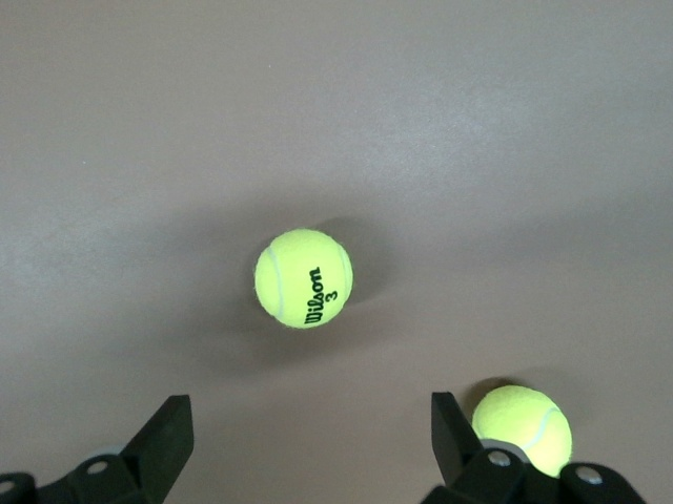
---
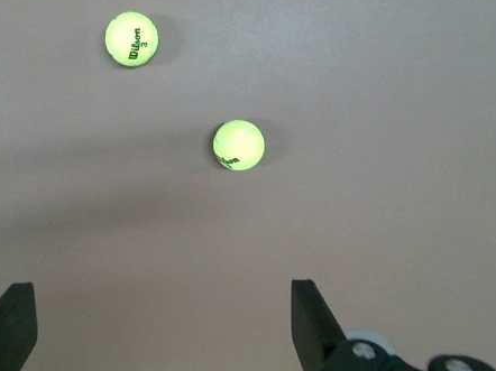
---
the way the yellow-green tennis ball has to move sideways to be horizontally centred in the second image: right.
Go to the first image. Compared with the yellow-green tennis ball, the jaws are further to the left in the image.
